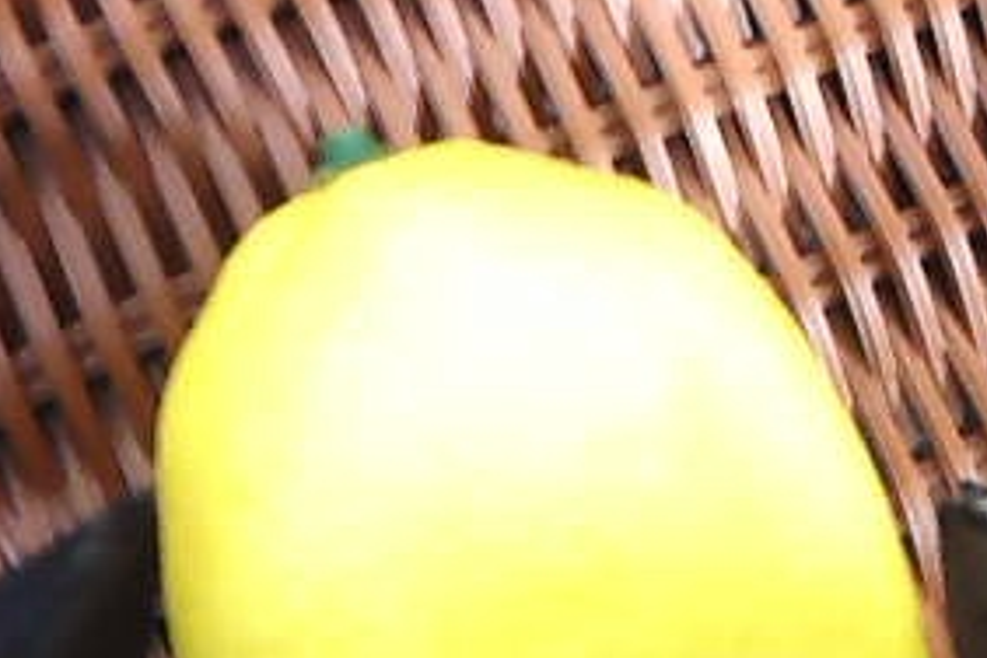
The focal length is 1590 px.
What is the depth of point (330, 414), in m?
0.105
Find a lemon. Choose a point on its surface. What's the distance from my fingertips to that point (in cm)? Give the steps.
Where the fingertips would meet: at (553, 540), depth ~ 13.3 cm
Lemon: at (551, 603), depth ~ 10.3 cm
Ahead = object depth - fingertip depth = 10.3 - 13.3 = -3.0 cm
Right of the fingertips ~ 0.0 cm
Down from the fingertips ~ -0.2 cm
Straight-line distance = sqrt(ahead**2 + right**2 + down**2) = sqrt((-3.0)**2 + 0.0**2 + (-0.2)**2) = 3.0 cm
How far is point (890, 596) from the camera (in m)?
0.111
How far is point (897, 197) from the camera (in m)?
0.165
